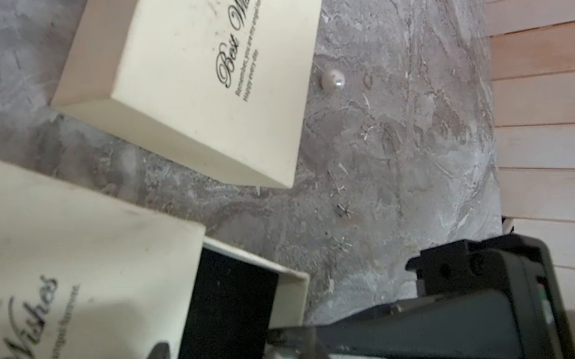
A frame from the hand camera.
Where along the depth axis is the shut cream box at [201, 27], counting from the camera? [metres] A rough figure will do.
It's about 0.11 metres away.
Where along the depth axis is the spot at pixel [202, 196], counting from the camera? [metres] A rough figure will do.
It's about 0.16 metres away.
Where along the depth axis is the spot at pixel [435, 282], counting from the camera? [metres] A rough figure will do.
It's about 0.19 metres away.
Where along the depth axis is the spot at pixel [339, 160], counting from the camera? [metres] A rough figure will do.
It's about 0.25 metres away.
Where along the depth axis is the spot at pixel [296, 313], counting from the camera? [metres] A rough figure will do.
It's about 0.17 metres away.
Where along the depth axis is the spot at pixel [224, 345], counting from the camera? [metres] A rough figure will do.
It's about 0.15 metres away.
